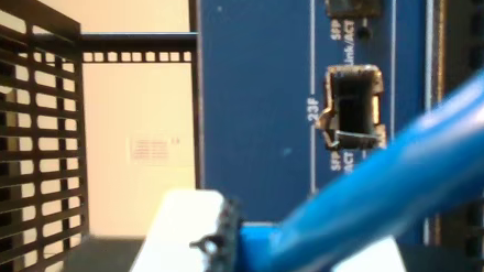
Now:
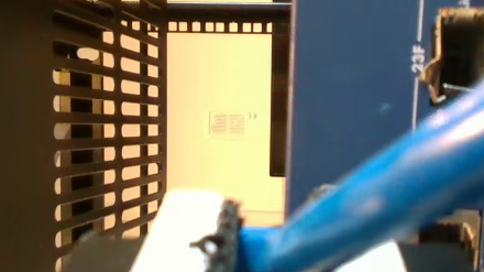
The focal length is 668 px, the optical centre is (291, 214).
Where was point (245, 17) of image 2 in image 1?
[162, 46]
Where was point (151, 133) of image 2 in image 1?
[70, 167]
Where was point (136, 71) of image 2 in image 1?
[53, 105]
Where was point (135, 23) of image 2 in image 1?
[50, 59]
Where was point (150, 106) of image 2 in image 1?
[68, 140]
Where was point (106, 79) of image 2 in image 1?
[21, 116]
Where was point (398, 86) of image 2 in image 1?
[297, 133]
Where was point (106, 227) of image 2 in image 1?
[27, 264]
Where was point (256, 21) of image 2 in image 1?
[173, 50]
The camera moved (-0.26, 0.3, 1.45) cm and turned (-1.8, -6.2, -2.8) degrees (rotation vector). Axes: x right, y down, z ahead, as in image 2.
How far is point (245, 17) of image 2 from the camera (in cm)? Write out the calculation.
Match in image 1: (162, 46)
Lens distortion: small
Corrected for the turn = (162, 46) rotated by (1.8, 6.2, 2.8) degrees = (244, 22)
Shift in y = 22 - 17 = 5 px, too small to triangulate
Depth by eye ≈ 82.1 cm
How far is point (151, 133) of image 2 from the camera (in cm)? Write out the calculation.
Match in image 1: (70, 167)
Lens distortion: small
Corrected for the turn = (70, 167) rotated by (1.8, 6.2, 2.8) degrees = (150, 139)
Shift in y = 139 - 133 = 6 px, too small to triangulate
Depth by eye ≈ 54.7 cm
